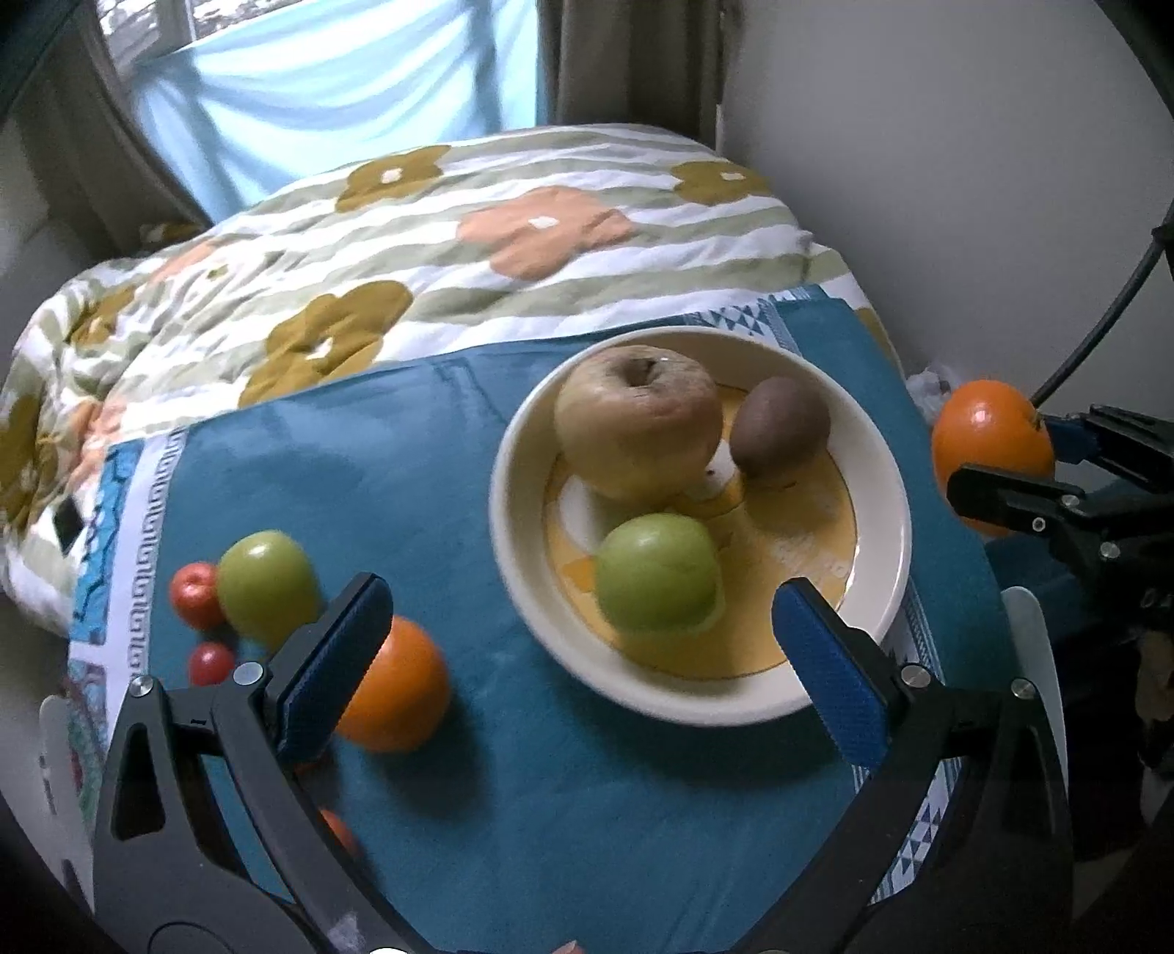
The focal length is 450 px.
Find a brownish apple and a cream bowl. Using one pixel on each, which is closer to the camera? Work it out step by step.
Brownish apple: pixel (635, 422), depth ≈ 16.8 cm
Cream bowl: pixel (885, 470), depth ≈ 19.3 cm
Depths: 16.8 < 19.3
Closer to the camera: brownish apple
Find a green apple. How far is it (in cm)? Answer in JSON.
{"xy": [657, 572], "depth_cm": 14.7}
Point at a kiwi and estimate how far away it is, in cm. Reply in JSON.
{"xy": [781, 426], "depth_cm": 19.7}
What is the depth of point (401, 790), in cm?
14.2
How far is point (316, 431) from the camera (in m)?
0.245
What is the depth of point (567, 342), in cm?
28.5
